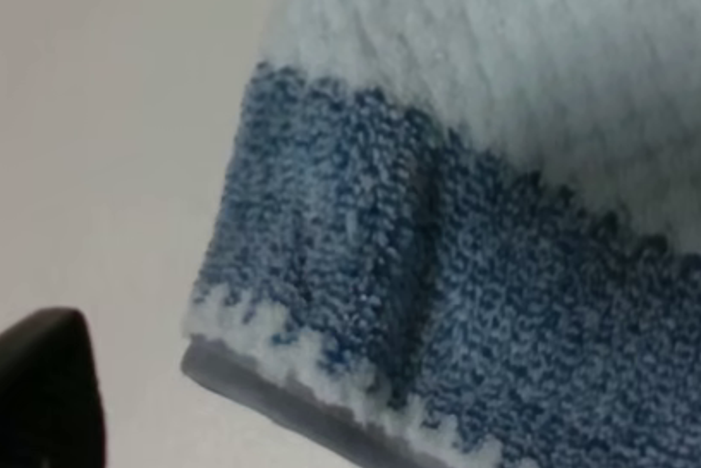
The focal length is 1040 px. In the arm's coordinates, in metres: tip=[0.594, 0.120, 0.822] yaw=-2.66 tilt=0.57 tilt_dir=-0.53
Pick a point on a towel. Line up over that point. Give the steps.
Towel: at (631, 284)
Going straight down, the gripper lands at: (606, 317)
Error right in the picture ~ 0.005 m
Error up in the picture ~ 0.005 m
Picture right, in the arm's axes = (cos(yaw), sin(yaw)) = (cos(-2.66), sin(-2.66)) = (-0.886, -0.463)
Picture up, in the arm's axes = (-sin(yaw), cos(yaw)) = (0.463, -0.886)
Move = error right * picture right + error up * picture up = 0.005 * (-0.886, -0.463) + 0.005 * (0.463, -0.886) = (-0.002, -0.007) m
Goal = tip + move = (0.594, 0.120) + (-0.002, -0.007) = (0.592, 0.113) m
Length of the move = sqrt((-0.002)**2 + (-0.007)**2) = 0.007 m
Lined up before the move (within 0.02 m)? 0.007 < 0.02, so yes
